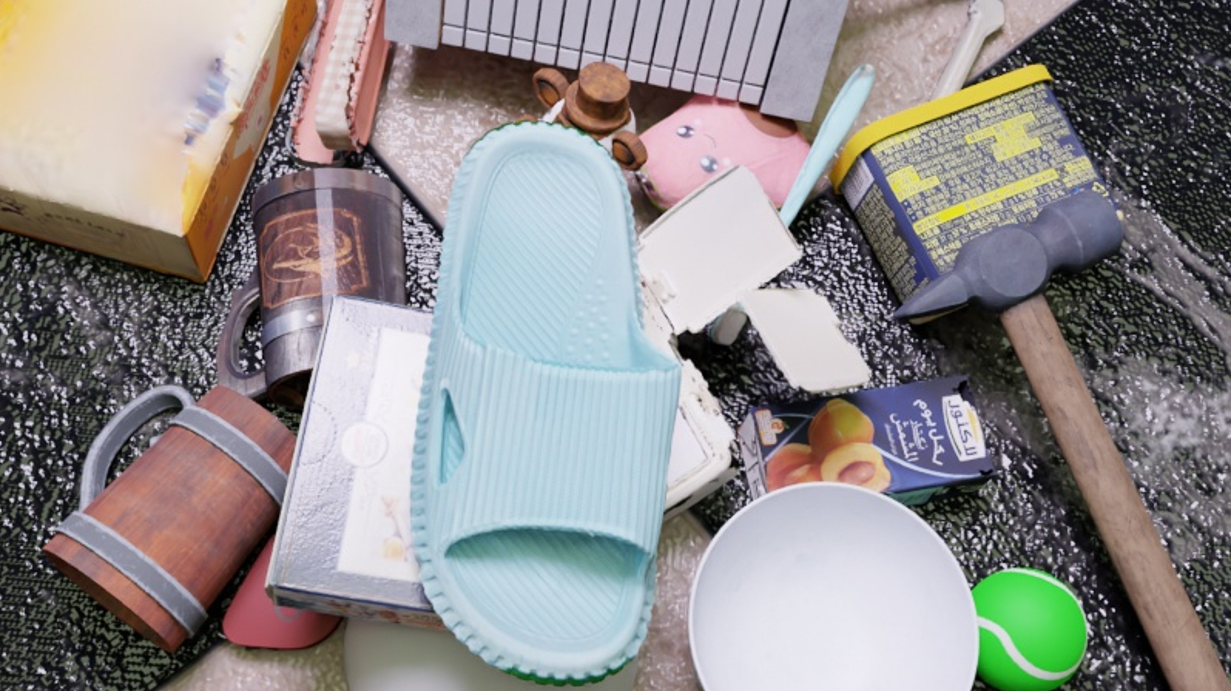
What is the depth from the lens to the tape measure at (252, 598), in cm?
71.6
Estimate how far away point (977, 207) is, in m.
0.79
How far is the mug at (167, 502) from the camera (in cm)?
70.5
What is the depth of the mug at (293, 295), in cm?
75.4
